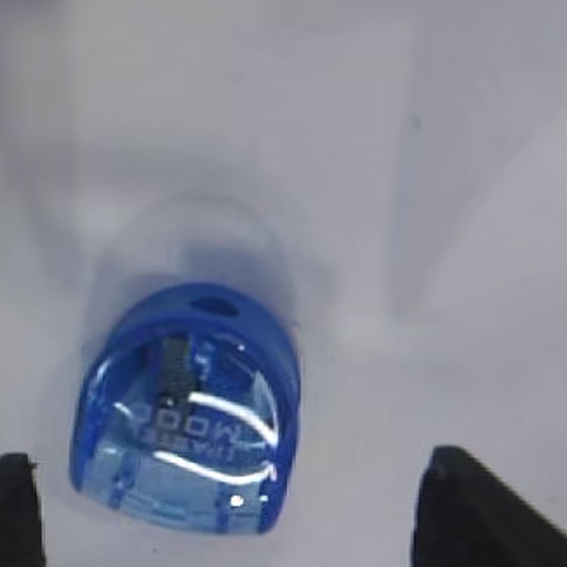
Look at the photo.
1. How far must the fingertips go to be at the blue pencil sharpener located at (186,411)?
16 mm
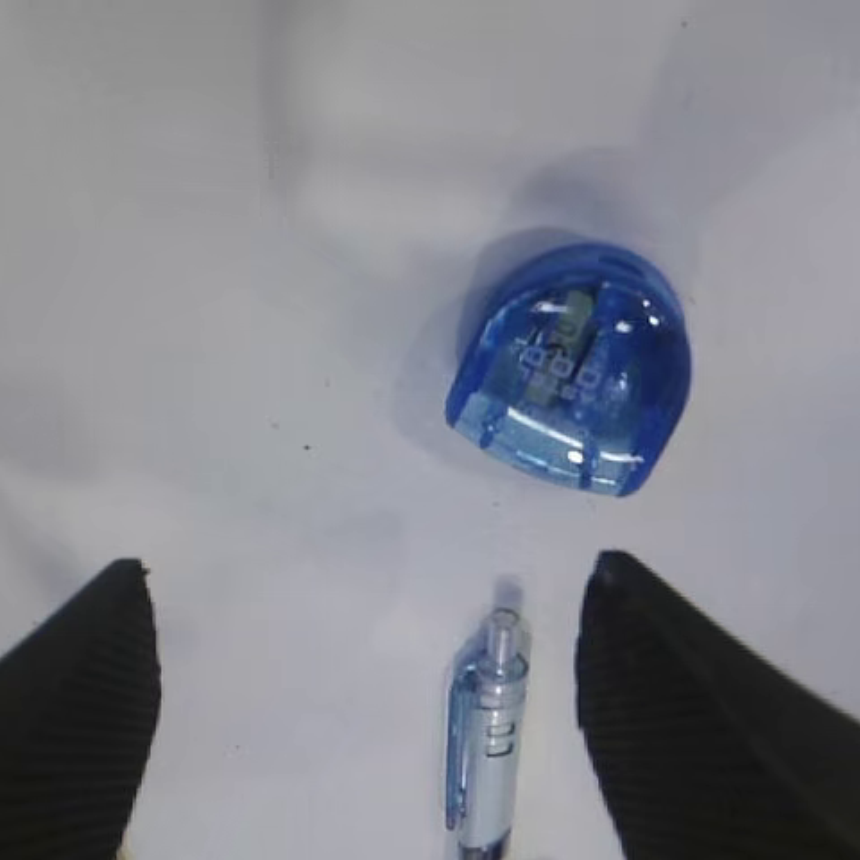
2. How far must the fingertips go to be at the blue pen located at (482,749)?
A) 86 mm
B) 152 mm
A
